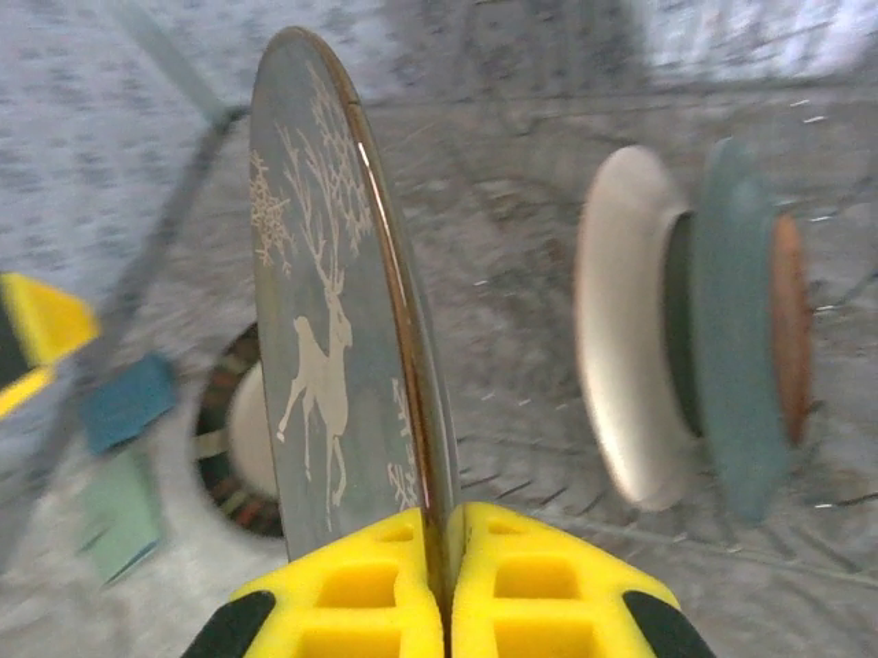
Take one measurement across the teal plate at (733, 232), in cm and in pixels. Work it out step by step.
True size ≈ 20.1 cm
Opposite edges: (726, 139), (748, 520)
Apparent size = √((748 − 726)² + (520 − 139)²) = 382 px
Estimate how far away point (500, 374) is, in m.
0.47
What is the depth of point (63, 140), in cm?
59.7
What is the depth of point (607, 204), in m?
0.28
